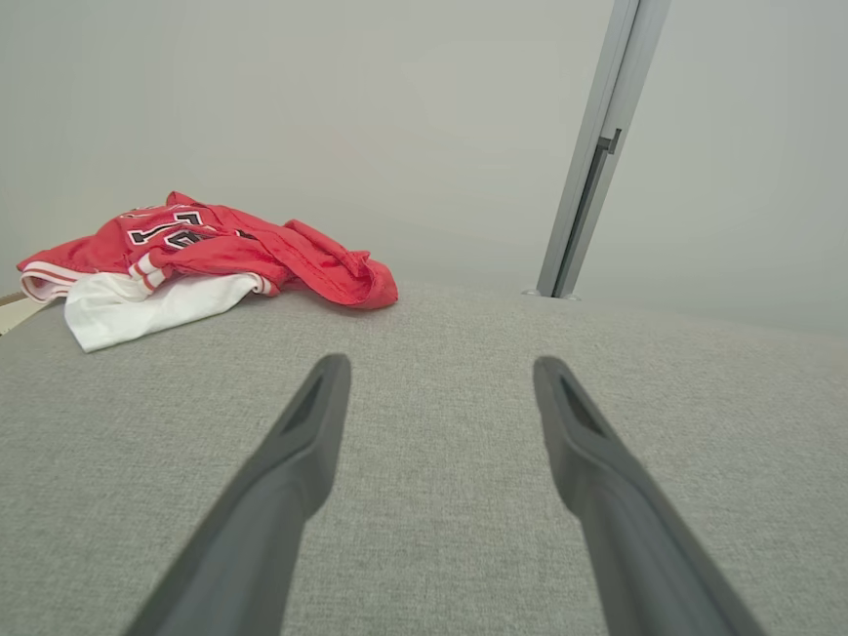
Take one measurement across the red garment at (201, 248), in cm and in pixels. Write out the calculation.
Actual size ≈ 26.0 cm
Edges: (61, 245), (367, 252)
Size in the image = sqrt((367 - 61)^2 + (252 - 245)^2) = 306 px
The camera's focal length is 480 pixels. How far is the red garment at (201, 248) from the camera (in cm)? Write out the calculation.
Distance from the camera = focal length * actual size / size in the image = 480 * 26.0 / 306 = 40.8 cm
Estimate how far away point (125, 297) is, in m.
0.347
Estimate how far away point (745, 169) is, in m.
0.687
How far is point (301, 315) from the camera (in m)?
0.374
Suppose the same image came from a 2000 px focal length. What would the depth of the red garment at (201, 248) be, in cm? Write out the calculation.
Distance from the camera = focal length * actual size / size in the image = 2000 * 26.0 / 306 = 169.9 cm
